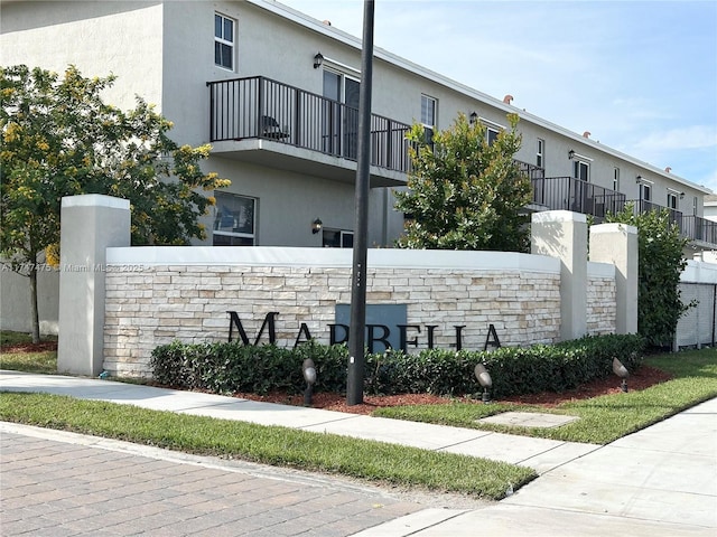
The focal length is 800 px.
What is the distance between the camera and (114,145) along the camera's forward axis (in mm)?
14391

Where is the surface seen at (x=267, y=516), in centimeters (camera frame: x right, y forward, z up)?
(-63, 558, -172)

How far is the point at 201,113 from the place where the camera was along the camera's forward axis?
613 inches

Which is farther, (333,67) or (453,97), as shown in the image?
(453,97)

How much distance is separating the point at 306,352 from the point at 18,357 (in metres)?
6.02

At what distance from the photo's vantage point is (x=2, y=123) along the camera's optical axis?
43.6 feet

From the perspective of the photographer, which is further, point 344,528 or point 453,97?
point 453,97

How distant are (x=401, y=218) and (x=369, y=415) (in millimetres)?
11555

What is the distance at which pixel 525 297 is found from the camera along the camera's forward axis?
492 inches

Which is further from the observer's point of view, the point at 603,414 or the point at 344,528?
the point at 603,414

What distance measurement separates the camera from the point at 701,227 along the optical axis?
124 feet

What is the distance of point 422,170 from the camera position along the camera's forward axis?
14.3 meters

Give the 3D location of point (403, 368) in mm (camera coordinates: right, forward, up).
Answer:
(603, 10672, -1332)

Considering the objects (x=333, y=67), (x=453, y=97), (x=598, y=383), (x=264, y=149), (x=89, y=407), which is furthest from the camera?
(x=453, y=97)

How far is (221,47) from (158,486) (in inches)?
461

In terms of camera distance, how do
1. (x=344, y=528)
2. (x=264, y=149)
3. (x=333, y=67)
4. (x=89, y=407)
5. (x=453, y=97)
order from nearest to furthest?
1. (x=344, y=528)
2. (x=89, y=407)
3. (x=264, y=149)
4. (x=333, y=67)
5. (x=453, y=97)

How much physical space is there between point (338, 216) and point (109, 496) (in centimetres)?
1319

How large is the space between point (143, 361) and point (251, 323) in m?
1.81

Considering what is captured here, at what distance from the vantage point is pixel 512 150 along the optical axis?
564 inches

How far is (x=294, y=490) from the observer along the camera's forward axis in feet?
20.6

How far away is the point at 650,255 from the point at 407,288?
25.2 ft

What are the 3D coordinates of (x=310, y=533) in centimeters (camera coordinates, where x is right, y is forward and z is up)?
(-31, 523, -173)

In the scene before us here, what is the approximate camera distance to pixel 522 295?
12.4 metres
